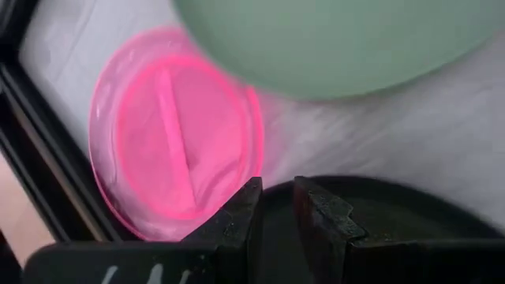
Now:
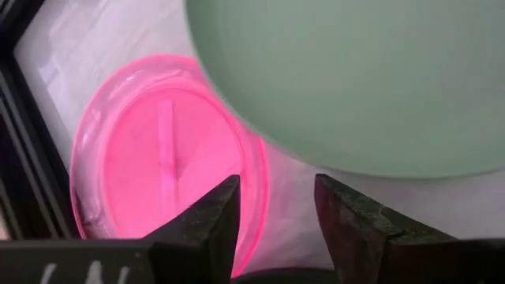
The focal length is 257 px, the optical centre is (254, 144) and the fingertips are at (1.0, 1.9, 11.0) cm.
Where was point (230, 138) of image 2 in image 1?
[227, 98]
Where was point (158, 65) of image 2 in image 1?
[150, 41]
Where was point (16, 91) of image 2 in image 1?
[27, 92]
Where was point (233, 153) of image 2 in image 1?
[232, 112]
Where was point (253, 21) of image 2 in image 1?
out of view
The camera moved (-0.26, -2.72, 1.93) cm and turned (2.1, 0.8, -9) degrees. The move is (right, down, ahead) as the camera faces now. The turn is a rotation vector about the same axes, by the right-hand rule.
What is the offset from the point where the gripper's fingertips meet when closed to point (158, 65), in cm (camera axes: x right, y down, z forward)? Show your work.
In image 1: (150, 41)
Lens distortion: small
With the camera's turn undone = (150, 41) rotated by (-2.1, -0.8, 9) degrees = (164, 36)
Disparity in y = 36 - 65 = -29 px
Pixels from centre = 36 - 144 = -108 px
Depth = (focal length * move down - pixels from centre * move ahead) / disparity = (257 * (-2.72) - (-108) * 1.93) / (-29) = (-699.04 - (-208.44)) / (-29) = -490.6 / (-29) = 16.9 cm
Right of the camera = (x - centre x) * depth / focal length = (158 - 254) * 16.9 / 257 = -6.3 cm
Down from the camera = (y - centre y) * depth / focal length = (65 - 144) * 16.9 / 257 = -5.2 cm
Offset = (right, down, depth) - fingertips = (-6.3, -5.2, 16.9) - (1.0, 1.9, 11.0) = (-7.3, -7.1, 5.9) cm
Is that point where the fingertips would close? no
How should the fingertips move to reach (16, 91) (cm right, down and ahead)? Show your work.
In image 1: (27, 92)
Lens distortion: small
With the camera's turn undone = (27, 92) rotated by (-2.1, -0.8, 9) degrees = (33, 66)
Disparity in y = 66 - 91 = -25 px
Pixels from centre = 66 - 144 = -78 px
Depth = (focal length * move down - pixels from centre * move ahead) / disparity = (257 * (-2.72) - (-78) * 1.93) / (-25) = (-699.04 - (-150.54)) / (-25) = -548.5 / (-25) = 21.9 cm
Right of the camera: about -20.6 cm
Down from the camera: about -4.7 cm
Offset = (right, down, depth) - fingertips = (-20.6, -4.7, 21.9) - (1.0, 1.9, 11.0) = (-21.6, -6.6, 10.9) cm
Is that point where the fingertips would close? no
